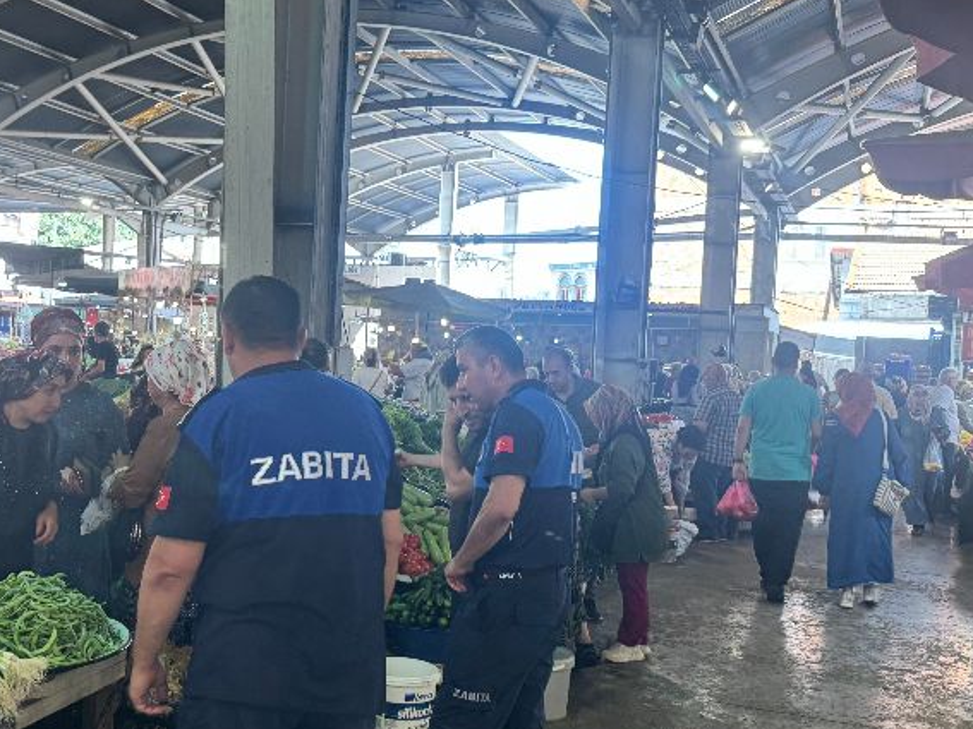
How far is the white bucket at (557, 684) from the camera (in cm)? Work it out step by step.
Endpoints: (564, 646), (554, 721)
Physical size ≈ 38.8 cm
Size in the image = √((564 - 554)² + (721 - 646)²) = 76 px
Focal length ≈ 1110 px
Depth = focal length · physical size / size in the image = 1110 · 38.8 / 76 = 566.7 cm
